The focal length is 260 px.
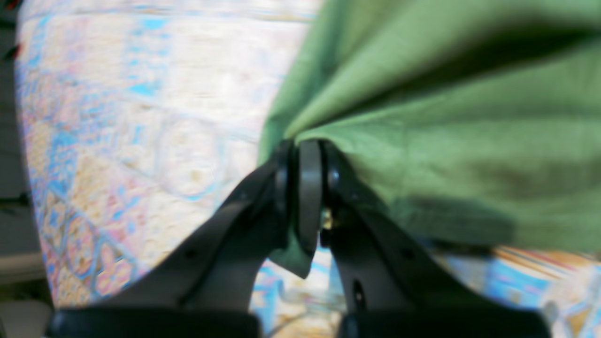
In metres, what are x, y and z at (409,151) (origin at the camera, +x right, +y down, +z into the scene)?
(0.059, -0.011, 0.144)

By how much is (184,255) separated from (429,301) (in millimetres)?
56

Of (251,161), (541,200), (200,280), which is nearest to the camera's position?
(200,280)

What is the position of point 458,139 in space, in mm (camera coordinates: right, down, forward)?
(81, -17, 134)

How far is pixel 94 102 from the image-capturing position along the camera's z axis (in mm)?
366

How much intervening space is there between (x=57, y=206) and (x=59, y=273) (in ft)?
0.38

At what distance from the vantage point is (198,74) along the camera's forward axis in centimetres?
25.6

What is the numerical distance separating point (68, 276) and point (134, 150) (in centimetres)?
28.5

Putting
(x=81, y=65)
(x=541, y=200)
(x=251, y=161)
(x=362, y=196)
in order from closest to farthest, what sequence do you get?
(x=362, y=196)
(x=541, y=200)
(x=251, y=161)
(x=81, y=65)

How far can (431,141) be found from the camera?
0.461ft

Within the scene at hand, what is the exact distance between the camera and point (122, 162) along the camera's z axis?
324 mm

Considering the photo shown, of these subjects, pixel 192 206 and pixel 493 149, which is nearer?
pixel 493 149

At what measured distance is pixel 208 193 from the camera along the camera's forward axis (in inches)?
9.62

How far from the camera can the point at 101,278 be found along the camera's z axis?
351 mm

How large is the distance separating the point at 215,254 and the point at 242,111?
18.2 centimetres

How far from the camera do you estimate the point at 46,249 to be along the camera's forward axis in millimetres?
468

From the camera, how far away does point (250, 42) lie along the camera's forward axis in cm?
22.3

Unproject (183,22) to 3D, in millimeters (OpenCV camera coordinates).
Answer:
(-128, -157, 267)

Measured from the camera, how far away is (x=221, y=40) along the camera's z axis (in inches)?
9.45

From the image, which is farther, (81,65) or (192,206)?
(81,65)

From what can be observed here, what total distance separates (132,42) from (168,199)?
20.6cm

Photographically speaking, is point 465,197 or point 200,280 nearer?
point 200,280
